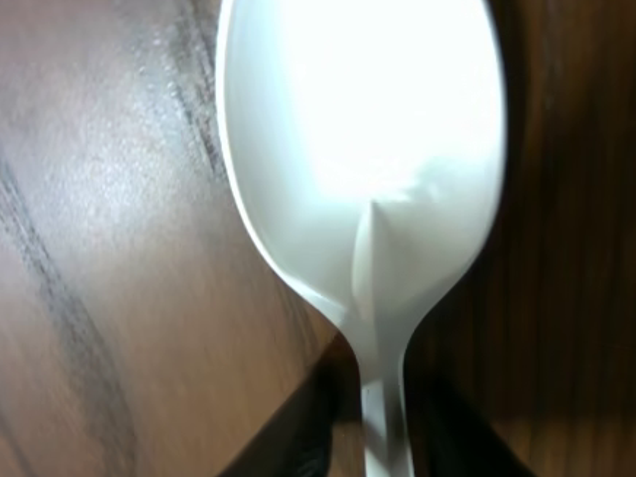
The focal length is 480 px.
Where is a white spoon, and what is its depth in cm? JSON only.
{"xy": [359, 91], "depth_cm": 6.5}
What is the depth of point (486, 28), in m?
0.06
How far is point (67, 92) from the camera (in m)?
0.07
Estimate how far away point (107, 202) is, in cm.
7.8
